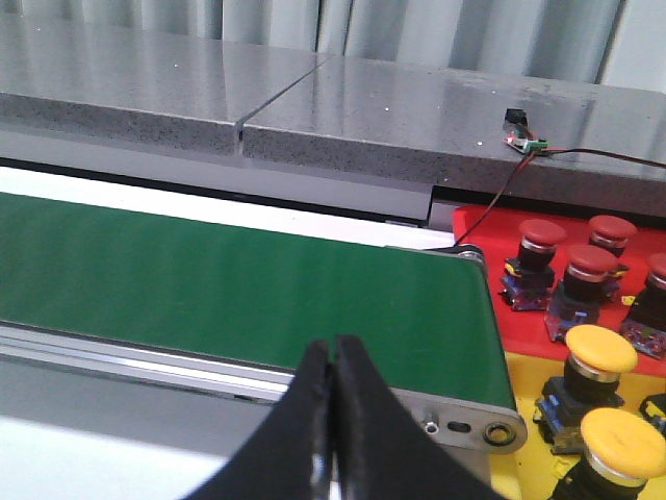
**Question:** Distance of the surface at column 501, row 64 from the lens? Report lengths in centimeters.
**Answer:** 111.4

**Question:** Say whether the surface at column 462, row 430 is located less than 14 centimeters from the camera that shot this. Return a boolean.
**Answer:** False

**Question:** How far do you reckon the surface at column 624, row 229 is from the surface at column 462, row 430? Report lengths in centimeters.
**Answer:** 27.7

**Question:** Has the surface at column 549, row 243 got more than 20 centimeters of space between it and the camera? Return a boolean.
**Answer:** True

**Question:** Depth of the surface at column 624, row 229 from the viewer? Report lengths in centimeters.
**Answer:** 44.0

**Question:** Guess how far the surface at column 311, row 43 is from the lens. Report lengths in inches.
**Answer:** 44.5

